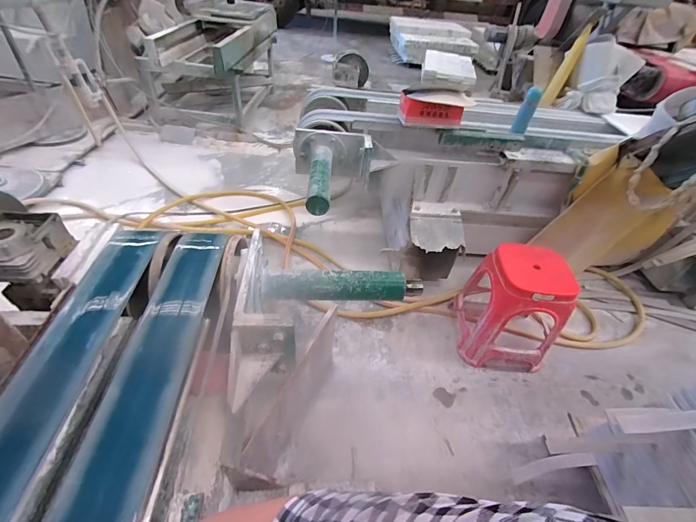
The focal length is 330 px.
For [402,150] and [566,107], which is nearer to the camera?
[402,150]

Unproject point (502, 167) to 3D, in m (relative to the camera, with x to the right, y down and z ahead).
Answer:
(0.731, -0.443, 1.556)

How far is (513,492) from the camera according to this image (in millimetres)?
1138

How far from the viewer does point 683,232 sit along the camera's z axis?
181.7cm

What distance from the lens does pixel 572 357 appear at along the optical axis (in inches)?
62.87

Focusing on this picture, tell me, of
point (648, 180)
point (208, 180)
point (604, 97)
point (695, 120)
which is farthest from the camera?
point (208, 180)

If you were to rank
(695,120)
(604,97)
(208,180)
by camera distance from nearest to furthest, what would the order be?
(695,120) → (604,97) → (208,180)

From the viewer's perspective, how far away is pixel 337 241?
2.108m

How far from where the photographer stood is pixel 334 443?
1175 millimetres

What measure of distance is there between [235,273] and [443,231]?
3.628ft

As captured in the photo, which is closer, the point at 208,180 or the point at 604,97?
the point at 604,97

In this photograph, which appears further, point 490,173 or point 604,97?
point 604,97

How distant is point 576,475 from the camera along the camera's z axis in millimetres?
1212

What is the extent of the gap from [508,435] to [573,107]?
1.764 meters

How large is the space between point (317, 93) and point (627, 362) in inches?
80.33

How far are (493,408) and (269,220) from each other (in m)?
1.650

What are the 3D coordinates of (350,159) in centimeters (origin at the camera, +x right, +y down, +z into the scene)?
(1.3, -47.7, 154.1)

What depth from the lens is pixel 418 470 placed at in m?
1.156

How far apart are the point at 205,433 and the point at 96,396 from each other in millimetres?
205

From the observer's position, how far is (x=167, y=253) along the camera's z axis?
0.831m

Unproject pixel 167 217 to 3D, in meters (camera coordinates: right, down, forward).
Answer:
(-1.158, -0.279, 2.108)

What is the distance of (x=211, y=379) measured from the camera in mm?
700

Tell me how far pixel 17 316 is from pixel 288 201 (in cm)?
170.8
